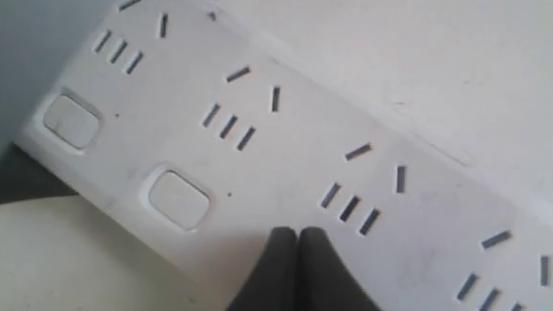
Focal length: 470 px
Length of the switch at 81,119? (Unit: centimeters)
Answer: 1.7 centimeters
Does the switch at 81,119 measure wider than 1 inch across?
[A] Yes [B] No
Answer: B
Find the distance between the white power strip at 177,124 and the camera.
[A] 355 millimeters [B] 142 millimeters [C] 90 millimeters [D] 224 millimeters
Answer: B
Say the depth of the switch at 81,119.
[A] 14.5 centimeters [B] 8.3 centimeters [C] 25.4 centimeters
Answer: A
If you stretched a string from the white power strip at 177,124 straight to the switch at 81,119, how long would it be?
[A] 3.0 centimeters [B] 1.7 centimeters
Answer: A
